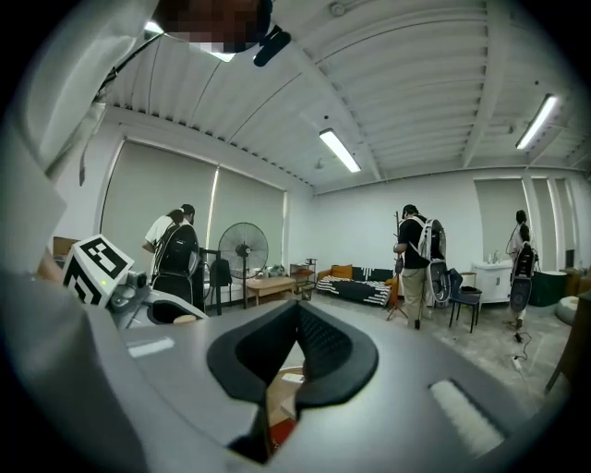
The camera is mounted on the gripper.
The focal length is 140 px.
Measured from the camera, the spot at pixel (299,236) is 353.8 cm away.
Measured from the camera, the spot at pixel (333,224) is 361.7 cm away.
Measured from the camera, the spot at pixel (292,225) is 337.5 cm away.
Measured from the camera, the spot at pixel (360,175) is 308.4 cm away.
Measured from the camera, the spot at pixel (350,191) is 340.5 cm away.
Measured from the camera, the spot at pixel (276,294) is 292.2 cm away.
